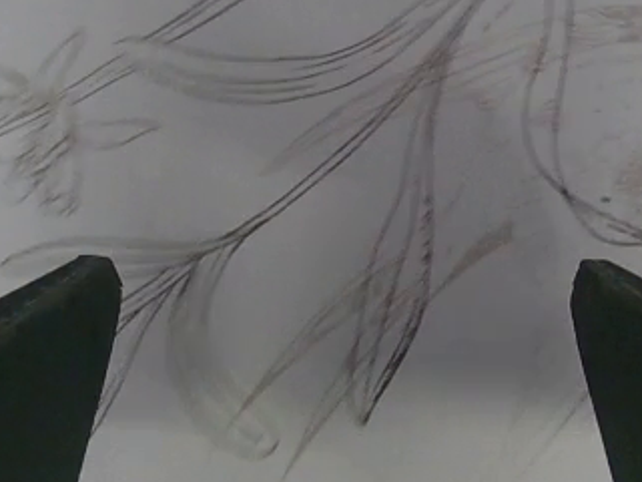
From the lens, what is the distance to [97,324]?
0.143 metres

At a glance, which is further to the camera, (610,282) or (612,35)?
(612,35)

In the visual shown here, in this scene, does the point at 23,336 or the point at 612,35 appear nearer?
the point at 23,336

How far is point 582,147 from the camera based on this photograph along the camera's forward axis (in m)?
0.162

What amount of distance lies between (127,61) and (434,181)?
0.233 feet

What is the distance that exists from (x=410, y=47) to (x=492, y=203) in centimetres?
3.7

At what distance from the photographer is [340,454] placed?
0.551ft

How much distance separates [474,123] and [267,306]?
5.8cm

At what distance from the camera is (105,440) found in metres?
0.172

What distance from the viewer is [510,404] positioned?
0.540 feet

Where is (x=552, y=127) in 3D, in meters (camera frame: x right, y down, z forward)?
(0.049, -0.024, 0.162)

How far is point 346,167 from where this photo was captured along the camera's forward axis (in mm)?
166

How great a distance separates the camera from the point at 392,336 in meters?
0.166

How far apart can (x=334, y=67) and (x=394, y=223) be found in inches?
1.41

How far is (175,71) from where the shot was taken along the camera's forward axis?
169 mm

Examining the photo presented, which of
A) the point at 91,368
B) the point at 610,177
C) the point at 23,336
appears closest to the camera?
the point at 23,336

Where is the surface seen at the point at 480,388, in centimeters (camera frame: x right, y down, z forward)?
(3.3, 3.0, 16.5)

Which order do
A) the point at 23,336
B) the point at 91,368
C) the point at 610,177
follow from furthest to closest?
the point at 610,177
the point at 91,368
the point at 23,336

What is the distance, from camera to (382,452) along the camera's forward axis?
0.549 feet

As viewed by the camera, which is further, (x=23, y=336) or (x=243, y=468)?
(x=243, y=468)

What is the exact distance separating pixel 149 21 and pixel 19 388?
0.292 feet

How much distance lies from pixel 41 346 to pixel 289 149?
6.9 cm

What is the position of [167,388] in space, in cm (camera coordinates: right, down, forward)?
(-3.2, 3.1, 17.1)
